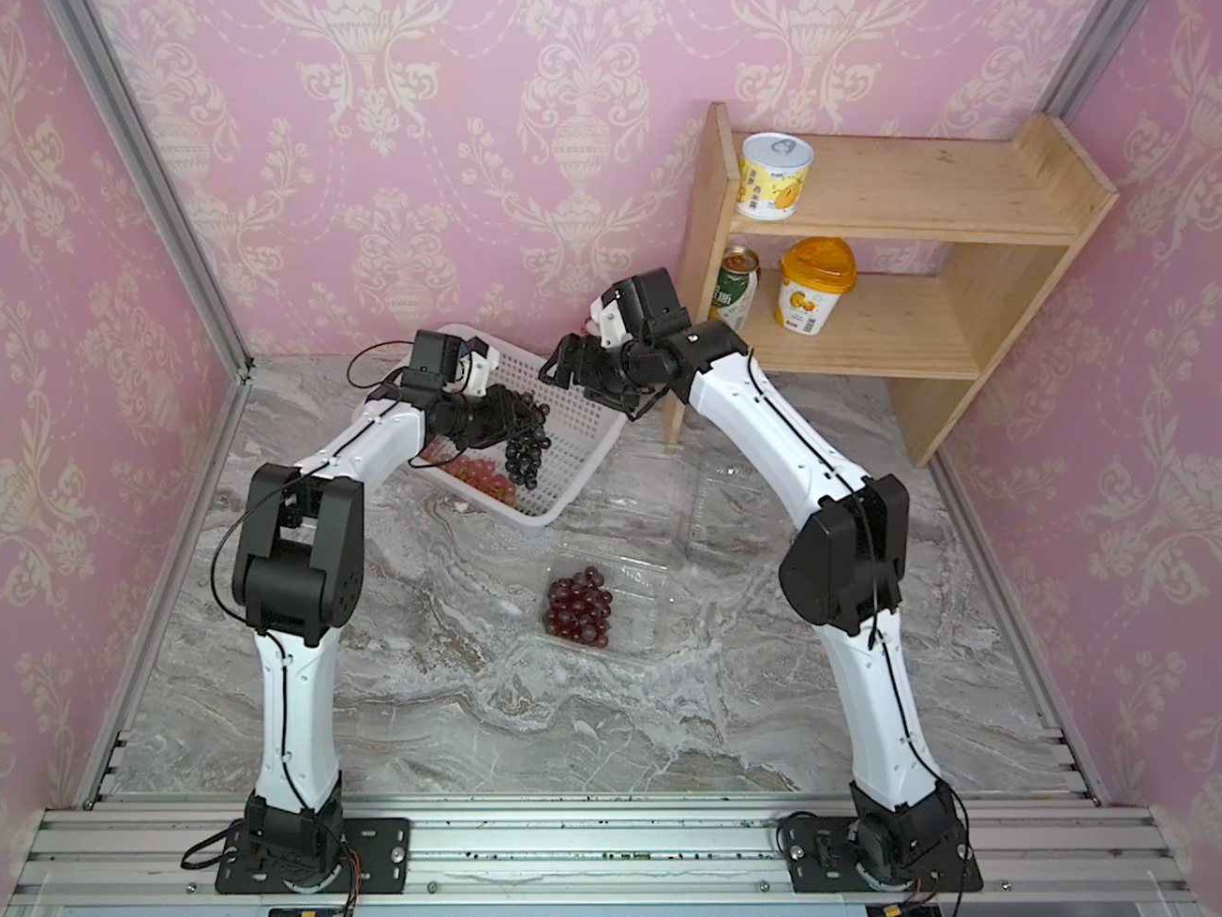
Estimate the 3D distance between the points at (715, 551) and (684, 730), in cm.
24.1
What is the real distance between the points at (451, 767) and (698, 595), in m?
0.385
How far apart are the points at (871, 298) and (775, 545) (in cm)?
38.6
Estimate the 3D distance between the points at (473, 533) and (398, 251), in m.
0.454
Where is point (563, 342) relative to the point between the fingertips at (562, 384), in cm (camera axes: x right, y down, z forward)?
-0.2, -4.6, -8.5
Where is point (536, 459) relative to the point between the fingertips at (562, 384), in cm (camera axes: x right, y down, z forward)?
-3.5, 10.3, 4.8
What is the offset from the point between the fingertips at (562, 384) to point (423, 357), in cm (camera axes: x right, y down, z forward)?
-17.0, -2.6, -10.7
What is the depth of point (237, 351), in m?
1.228
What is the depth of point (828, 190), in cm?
81.5
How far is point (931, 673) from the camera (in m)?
0.884
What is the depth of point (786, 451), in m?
0.616
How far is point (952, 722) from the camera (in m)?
0.847
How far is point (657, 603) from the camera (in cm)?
94.4
